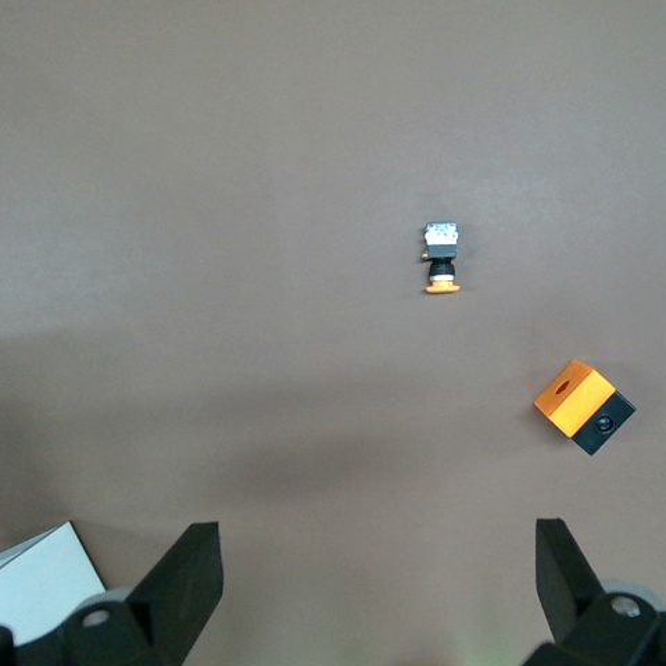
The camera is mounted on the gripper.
my fingertips and the cube at x=583, y=408, less than 200 millimetres apart? Answer yes or no. No.
